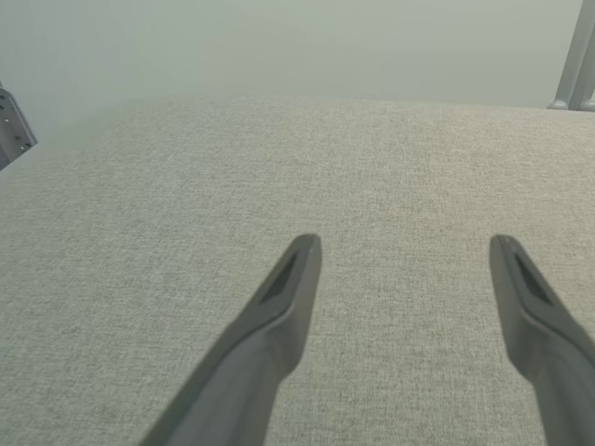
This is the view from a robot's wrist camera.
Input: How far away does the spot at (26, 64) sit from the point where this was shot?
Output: 30in
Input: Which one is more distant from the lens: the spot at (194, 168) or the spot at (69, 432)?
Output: The spot at (194, 168)
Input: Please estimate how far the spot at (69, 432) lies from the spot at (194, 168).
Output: 7in
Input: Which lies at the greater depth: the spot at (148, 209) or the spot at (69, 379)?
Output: The spot at (148, 209)
